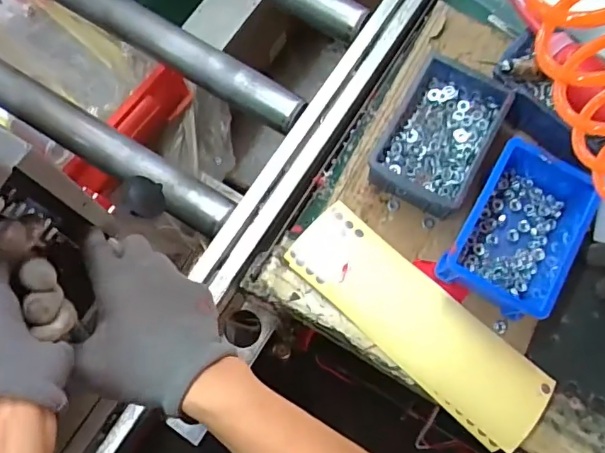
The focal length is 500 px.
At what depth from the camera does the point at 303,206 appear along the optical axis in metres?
0.509

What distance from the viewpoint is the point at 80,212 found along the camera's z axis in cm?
35.3

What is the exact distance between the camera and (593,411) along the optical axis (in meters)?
0.459

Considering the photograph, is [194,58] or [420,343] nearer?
[420,343]

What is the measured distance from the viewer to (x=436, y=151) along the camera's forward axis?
496 mm

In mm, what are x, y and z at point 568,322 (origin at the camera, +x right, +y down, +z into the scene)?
(255, 92, 476)

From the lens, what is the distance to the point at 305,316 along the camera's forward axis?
477mm

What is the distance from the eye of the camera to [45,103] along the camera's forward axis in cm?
57.1

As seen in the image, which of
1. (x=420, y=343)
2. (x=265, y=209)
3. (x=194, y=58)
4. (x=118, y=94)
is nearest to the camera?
(x=420, y=343)

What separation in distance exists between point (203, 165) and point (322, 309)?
17.93 inches

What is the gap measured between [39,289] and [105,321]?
1.93 inches

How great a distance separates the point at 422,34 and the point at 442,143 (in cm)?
14.9

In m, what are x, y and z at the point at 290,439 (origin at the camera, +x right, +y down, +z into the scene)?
(-0.008, 0.136, 0.321)

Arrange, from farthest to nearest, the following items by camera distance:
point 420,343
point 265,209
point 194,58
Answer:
point 194,58 → point 265,209 → point 420,343

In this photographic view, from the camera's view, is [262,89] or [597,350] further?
[262,89]

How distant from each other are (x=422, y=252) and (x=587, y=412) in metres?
0.208

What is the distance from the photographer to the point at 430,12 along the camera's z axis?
57.6cm

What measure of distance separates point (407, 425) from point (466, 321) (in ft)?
1.512

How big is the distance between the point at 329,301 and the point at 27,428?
0.278m

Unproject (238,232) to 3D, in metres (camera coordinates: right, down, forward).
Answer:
(-0.066, 0.006, 0.522)

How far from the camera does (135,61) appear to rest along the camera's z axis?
72.7cm

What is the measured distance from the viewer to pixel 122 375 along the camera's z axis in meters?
0.318
